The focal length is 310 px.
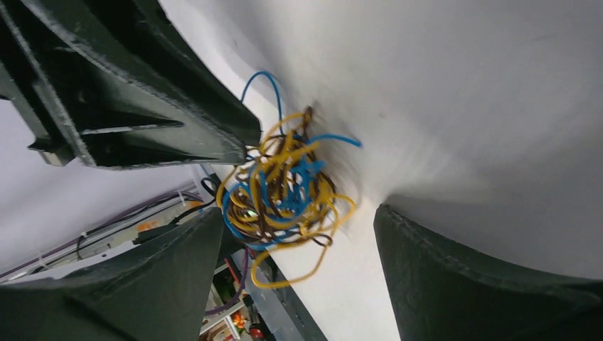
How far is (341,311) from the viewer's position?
10.23 inches

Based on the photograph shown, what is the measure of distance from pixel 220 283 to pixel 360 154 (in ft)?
9.72

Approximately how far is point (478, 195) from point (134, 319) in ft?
0.34

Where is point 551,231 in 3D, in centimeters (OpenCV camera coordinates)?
(6.9, 1.6, 8.4)

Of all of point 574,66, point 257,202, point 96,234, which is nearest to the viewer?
point 574,66

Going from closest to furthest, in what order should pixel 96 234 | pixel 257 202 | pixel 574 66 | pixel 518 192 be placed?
pixel 574 66, pixel 518 192, pixel 257 202, pixel 96 234

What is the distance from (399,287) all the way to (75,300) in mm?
98

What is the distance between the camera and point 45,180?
55.0cm

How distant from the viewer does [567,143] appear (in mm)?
72

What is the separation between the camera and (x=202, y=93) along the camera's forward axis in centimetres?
15.4

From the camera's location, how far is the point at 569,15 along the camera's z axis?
0.06 metres

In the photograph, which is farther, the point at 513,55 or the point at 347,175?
the point at 347,175

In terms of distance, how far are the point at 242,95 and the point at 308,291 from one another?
0.21 m

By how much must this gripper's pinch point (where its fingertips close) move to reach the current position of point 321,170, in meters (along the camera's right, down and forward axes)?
(0.013, -0.020, 0.030)

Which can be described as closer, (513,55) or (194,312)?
(513,55)

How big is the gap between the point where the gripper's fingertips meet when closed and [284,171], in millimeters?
22

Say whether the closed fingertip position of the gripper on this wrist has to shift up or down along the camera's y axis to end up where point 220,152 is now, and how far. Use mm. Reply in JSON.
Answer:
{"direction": "up", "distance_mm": 28}

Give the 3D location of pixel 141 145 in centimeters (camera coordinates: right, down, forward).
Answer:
(-8.3, -1.5, 15.9)

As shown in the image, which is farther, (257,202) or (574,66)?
(257,202)

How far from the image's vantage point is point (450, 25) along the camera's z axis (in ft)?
0.27

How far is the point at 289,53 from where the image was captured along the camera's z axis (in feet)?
0.52

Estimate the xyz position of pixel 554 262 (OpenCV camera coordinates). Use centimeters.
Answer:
(7.2, 2.6, 8.7)

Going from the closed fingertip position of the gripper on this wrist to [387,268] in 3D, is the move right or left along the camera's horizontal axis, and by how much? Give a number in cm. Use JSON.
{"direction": "right", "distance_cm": 3.7}

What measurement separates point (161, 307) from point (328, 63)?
0.11m

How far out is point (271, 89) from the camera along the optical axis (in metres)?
0.19

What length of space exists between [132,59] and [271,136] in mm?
89

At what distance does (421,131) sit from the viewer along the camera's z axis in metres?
0.11
